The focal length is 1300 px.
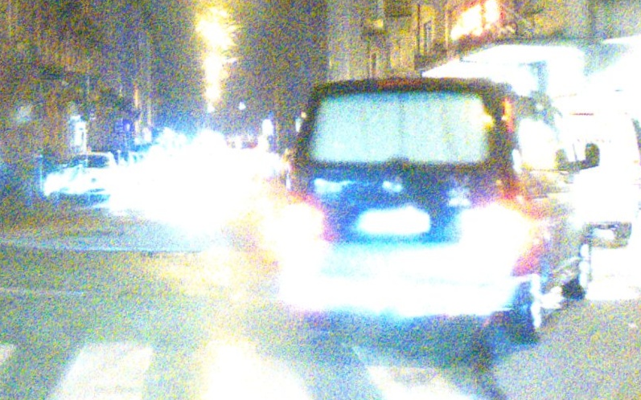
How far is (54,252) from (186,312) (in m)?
7.07

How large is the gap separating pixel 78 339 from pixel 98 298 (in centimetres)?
240

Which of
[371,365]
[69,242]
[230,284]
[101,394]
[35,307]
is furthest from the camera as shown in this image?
[69,242]

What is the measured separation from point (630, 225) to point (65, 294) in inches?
357

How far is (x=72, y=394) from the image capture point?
7.70 meters

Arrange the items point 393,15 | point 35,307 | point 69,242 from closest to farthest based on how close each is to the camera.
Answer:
point 35,307, point 69,242, point 393,15

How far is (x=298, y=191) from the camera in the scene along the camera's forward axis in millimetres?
9623

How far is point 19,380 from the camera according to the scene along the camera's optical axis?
8177 millimetres

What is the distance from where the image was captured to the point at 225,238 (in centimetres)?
1834

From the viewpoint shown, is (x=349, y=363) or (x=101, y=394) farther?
(x=349, y=363)

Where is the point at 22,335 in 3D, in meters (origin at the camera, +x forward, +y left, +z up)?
(10.12, 2.34, -1.02)

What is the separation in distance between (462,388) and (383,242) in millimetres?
1564

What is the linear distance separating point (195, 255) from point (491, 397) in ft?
26.9

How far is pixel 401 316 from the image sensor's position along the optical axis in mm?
9336

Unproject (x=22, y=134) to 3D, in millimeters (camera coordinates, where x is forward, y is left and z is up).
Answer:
(52331, 12185, 2548)

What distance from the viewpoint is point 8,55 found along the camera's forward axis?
4800cm

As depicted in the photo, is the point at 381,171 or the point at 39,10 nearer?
the point at 381,171

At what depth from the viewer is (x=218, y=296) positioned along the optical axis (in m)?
12.4

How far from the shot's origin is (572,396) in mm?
7828

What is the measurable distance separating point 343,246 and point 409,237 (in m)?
0.48

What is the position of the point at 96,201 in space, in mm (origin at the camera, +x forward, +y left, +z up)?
(37215, 6487, -39)

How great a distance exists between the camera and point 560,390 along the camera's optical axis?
26.9 ft

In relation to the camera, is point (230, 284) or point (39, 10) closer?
point (230, 284)
